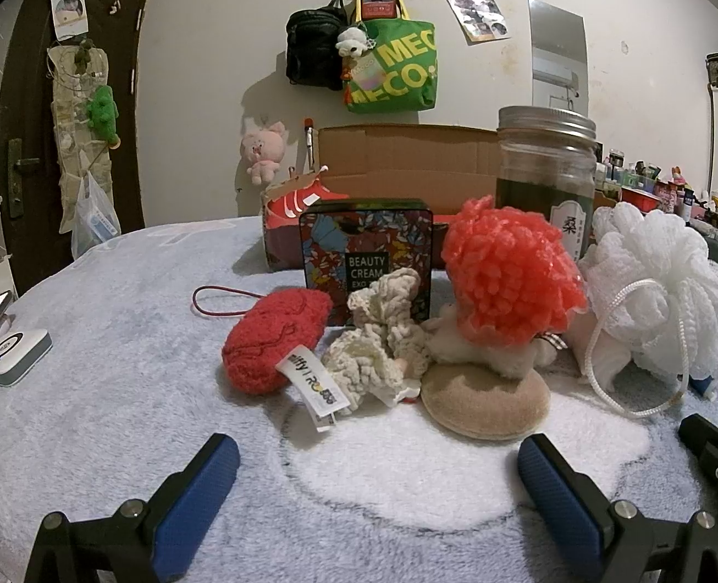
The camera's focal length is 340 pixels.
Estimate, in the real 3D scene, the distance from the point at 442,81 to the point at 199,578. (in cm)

146.9 cm

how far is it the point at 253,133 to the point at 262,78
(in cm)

24.8 cm

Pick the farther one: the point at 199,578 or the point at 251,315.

the point at 251,315

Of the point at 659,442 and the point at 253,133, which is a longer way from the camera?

the point at 253,133

